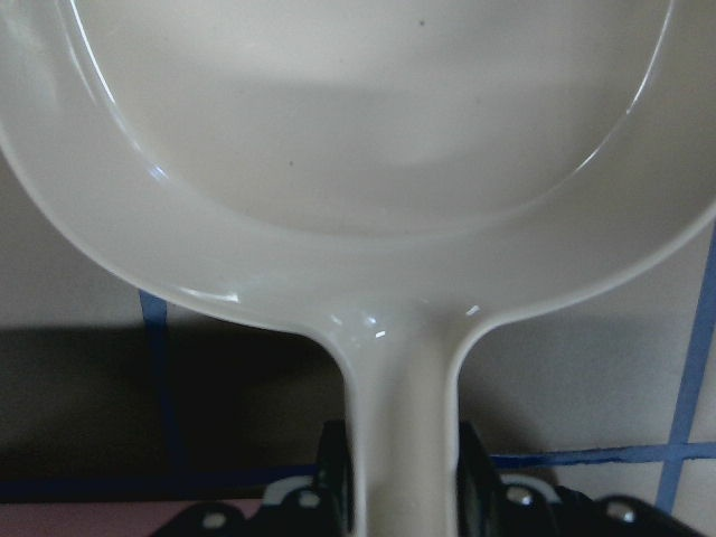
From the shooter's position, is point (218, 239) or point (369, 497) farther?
point (218, 239)

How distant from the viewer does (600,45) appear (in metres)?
0.169

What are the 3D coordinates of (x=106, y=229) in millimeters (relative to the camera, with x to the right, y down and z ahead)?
(-70, -11, 144)

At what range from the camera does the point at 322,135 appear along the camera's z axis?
182 mm

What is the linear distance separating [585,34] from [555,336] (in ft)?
0.400

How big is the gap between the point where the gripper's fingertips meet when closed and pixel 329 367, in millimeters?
72

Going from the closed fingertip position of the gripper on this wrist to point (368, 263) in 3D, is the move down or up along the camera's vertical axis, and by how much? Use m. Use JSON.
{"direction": "up", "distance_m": 0.059}

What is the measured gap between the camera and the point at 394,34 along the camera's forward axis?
0.547ft

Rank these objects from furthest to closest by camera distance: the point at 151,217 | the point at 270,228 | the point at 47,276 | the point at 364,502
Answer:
the point at 47,276, the point at 270,228, the point at 151,217, the point at 364,502

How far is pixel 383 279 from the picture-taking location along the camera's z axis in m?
0.161

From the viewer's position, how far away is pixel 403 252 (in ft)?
0.589

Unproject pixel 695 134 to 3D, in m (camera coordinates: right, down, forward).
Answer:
(0.098, -0.039, 0.152)

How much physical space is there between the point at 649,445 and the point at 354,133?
0.204 meters

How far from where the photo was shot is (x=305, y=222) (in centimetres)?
18.8

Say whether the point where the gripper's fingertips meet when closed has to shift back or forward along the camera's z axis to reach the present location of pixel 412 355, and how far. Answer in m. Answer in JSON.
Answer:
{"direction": "back", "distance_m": 0.020}

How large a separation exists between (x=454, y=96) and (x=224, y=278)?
98mm

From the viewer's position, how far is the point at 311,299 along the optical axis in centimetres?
15.0

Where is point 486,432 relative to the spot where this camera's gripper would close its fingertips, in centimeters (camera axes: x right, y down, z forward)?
(4.7, 1.8, 8.1)

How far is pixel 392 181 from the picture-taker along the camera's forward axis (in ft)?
0.604

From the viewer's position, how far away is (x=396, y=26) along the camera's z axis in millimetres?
166

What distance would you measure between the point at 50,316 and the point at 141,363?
4.1 cm

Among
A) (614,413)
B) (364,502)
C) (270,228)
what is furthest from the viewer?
(614,413)

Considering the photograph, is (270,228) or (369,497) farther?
(270,228)

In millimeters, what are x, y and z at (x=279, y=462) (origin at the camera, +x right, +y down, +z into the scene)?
(-38, 90, 241)

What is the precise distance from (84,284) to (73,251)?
0.047ft

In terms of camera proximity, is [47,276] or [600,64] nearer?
[600,64]

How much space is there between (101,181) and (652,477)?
27.4 centimetres
